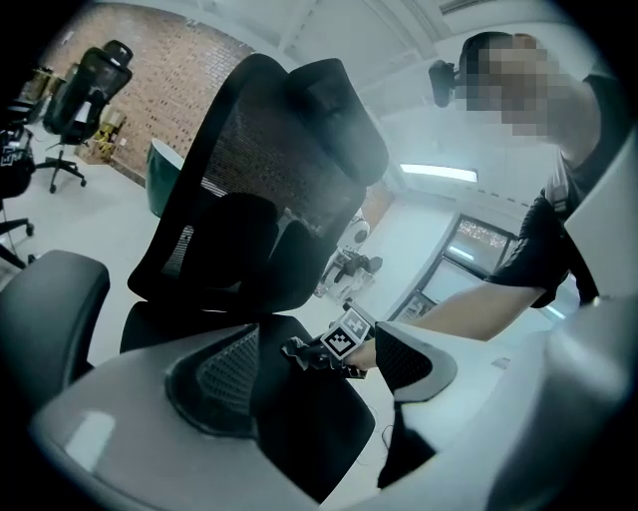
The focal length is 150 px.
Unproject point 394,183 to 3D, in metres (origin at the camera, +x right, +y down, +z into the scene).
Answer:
(1.581, -1.510, 2.855)

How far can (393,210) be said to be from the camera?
3.07 m

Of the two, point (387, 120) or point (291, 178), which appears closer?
point (291, 178)

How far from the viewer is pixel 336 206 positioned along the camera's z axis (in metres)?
0.45

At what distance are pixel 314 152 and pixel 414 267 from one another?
2.61 metres

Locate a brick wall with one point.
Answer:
(150, 80)

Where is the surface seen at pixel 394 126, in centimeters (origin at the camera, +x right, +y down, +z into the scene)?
(111.7, -192.4, 173.0)

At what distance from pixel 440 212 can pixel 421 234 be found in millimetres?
567

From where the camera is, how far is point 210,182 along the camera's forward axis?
0.688 ft

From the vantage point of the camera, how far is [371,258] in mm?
2882

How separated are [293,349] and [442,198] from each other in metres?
3.40

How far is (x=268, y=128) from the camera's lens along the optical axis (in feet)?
0.78

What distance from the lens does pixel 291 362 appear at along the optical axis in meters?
0.35

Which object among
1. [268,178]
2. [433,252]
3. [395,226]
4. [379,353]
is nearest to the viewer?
[379,353]

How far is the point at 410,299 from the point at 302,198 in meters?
2.87

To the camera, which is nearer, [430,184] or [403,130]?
[403,130]

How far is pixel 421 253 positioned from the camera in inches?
91.60

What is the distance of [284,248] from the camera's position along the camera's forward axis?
378 mm
